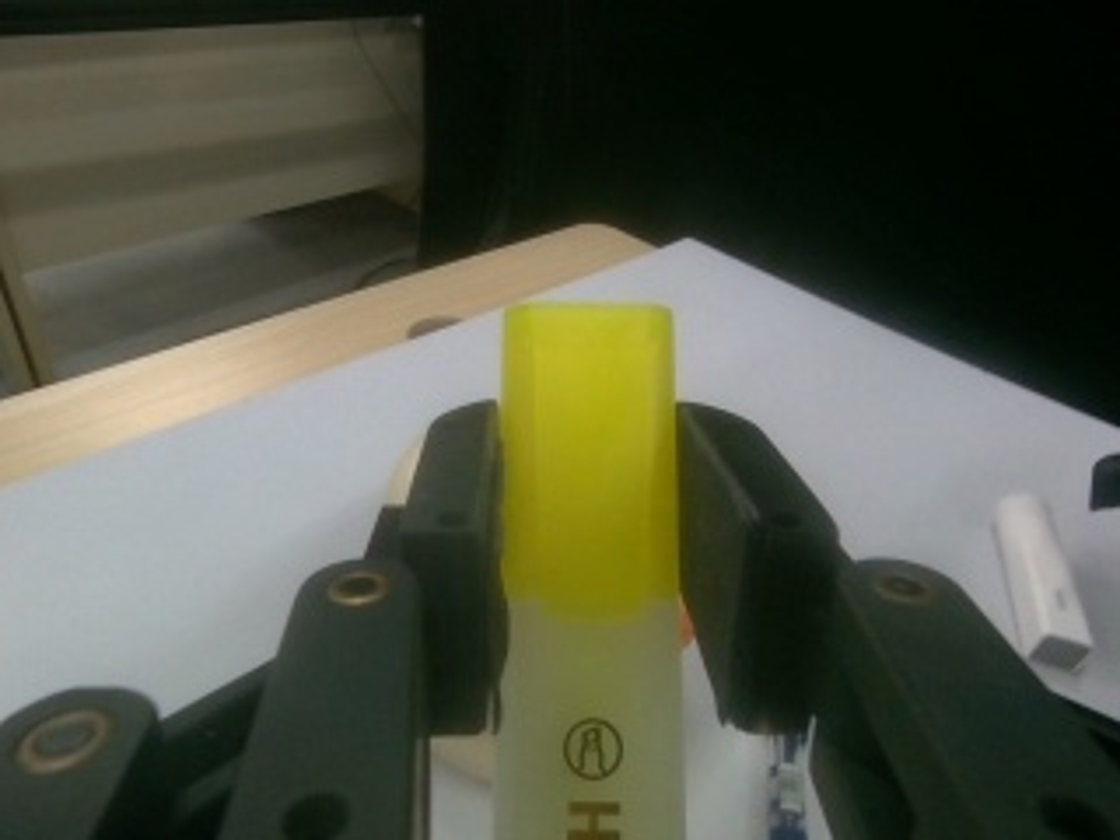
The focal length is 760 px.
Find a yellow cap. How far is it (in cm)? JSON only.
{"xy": [589, 355], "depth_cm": 9.4}
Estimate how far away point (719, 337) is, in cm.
51.3
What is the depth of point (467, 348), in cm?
47.0
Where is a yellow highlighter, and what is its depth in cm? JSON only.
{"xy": [589, 771], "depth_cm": 8.4}
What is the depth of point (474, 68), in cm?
145.6
